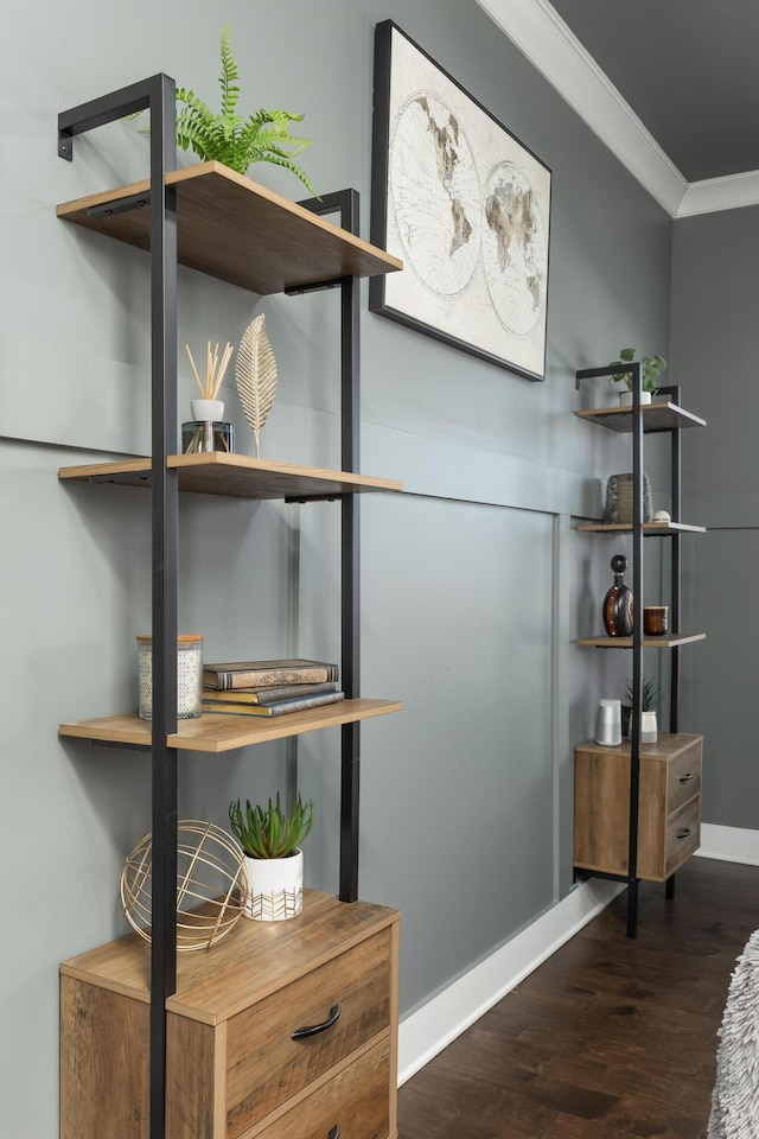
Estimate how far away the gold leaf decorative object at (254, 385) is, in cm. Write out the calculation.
Opposite edges: (247, 326), (259, 456)
Real span ≈ 21.1 cm
Span in the image = √((259 − 247)² + (456 − 326)²) = 131 px
Focal length ≈ 960 px
Depth = focal length × real span / span in the image = 960 × 21.1 / 131 = 154.6 cm
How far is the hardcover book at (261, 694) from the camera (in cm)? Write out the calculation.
Opposite edges: (202, 699), (330, 689)
Real span ≈ 19.5 cm
Span in the image = √((330 − 202)² + (699 − 689)²) = 128 px
Depth = focal length × real span / span in the image = 960 × 19.5 / 128 = 146.2 cm
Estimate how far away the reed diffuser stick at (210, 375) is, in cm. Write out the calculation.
Opposite edges: (209, 340), (209, 400)
Real span ≈ 9.1 cm
Span in the image = 400 − 340 = 60 px
Depth = focal length × real span / span in the image = 960 × 9.1 / 60 = 145.6 cm
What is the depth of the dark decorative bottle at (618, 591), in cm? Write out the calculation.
Opposite edges: (617, 554), (617, 638)
Real span ≈ 29.7 cm
Span in the image = 638 − 554 = 84 px
Depth = focal length × real span / span in the image = 960 × 29.7 / 84 = 339.4 cm
